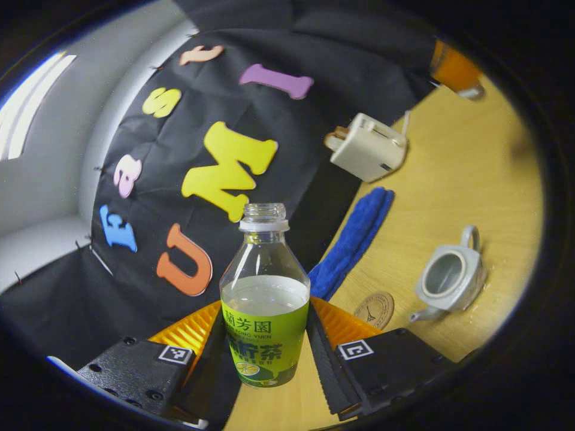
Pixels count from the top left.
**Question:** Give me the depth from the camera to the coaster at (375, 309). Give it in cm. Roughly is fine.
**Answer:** 24 cm

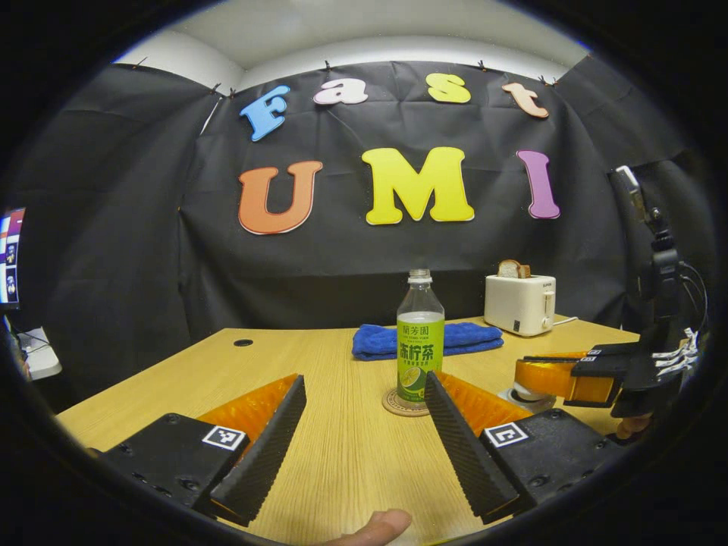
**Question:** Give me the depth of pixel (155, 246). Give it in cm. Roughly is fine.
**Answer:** 57 cm

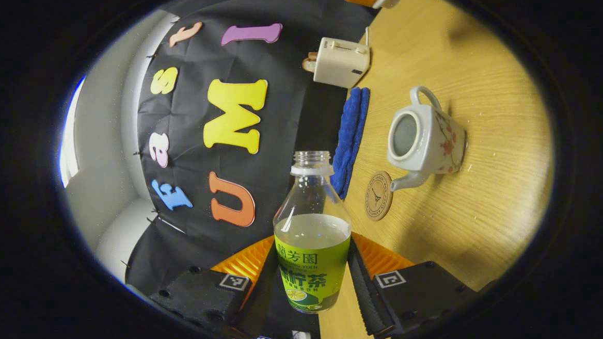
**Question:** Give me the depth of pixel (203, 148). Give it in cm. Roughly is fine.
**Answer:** 69 cm

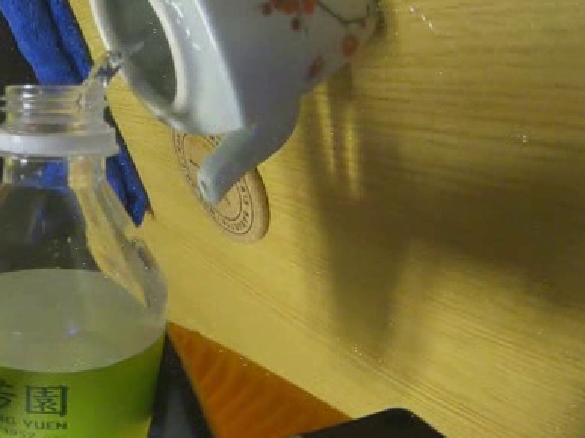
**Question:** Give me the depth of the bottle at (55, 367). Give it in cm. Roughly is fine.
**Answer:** 9 cm

